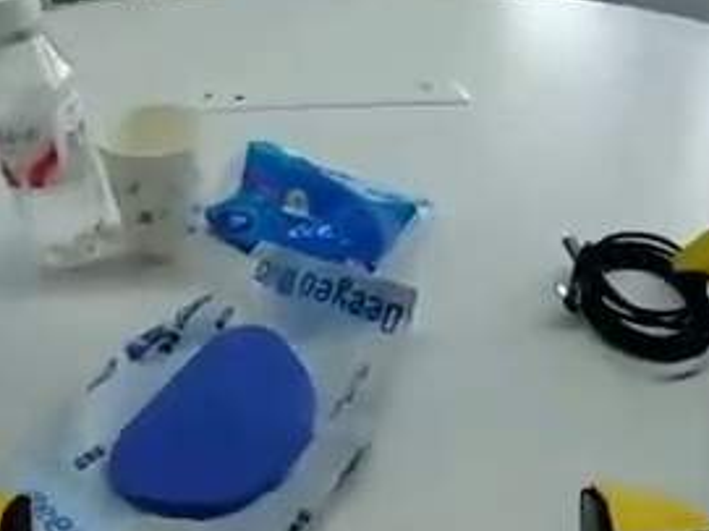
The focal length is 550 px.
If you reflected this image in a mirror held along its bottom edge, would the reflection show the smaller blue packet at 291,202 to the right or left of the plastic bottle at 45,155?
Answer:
right
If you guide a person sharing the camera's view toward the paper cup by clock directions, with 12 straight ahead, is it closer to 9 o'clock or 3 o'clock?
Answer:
9 o'clock
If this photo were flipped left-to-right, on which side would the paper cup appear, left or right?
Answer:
right
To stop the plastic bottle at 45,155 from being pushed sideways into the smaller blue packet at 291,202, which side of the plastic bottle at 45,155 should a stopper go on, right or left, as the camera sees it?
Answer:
right
